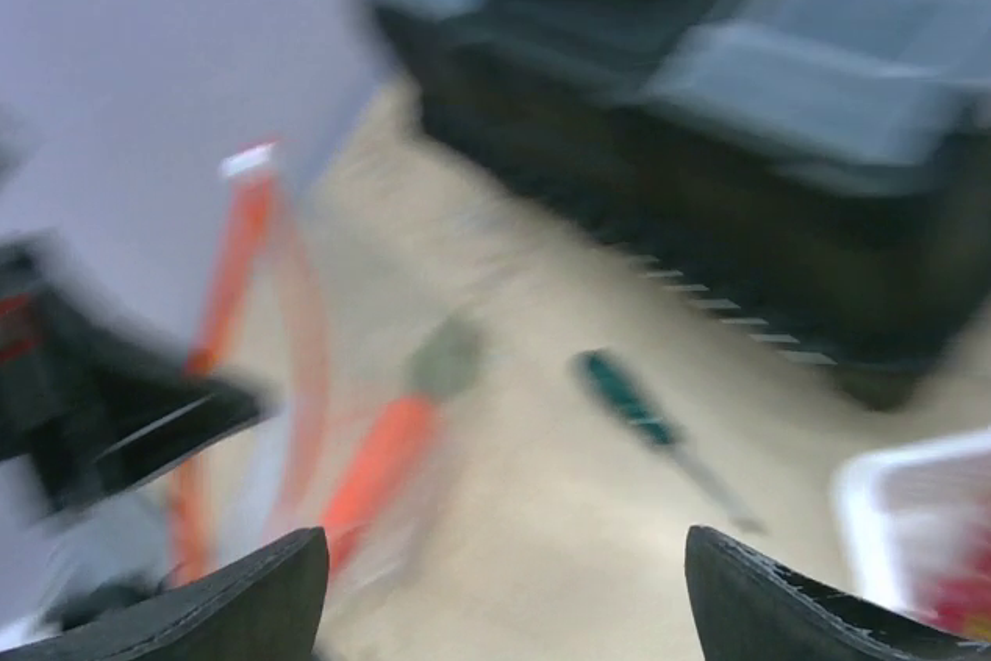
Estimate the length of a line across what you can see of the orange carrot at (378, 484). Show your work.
Real size ≈ 4.4 cm
Opposite edges: (348, 464), (396, 496)
Size in pixels = √((396 - 348)² + (496 - 464)²) = 58 px
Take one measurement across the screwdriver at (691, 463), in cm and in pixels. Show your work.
Real size ≈ 16.2 cm
Opposite edges: (581, 353), (760, 532)
Size in pixels = √((760 - 581)² + (532 - 353)²) = 253 px
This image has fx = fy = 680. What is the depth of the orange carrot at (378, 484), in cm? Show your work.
Depth = focal length × real size / size in pixels = 680 × 4.4 / 58 = 51.6 cm
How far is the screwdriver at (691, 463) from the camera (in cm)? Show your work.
Depth = focal length × real size / size in pixels = 680 × 16.2 / 253 = 43.5 cm
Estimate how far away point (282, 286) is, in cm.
69.3
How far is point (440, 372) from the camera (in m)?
0.55
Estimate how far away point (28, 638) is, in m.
0.39
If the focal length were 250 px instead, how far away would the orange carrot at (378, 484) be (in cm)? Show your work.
Depth = focal length × real size / size in pixels = 250 × 4.4 / 58 = 19.0 cm
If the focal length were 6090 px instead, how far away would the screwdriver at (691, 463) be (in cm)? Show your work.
Depth = focal length × real size / size in pixels = 6090 × 16.2 / 253 = 390.0 cm
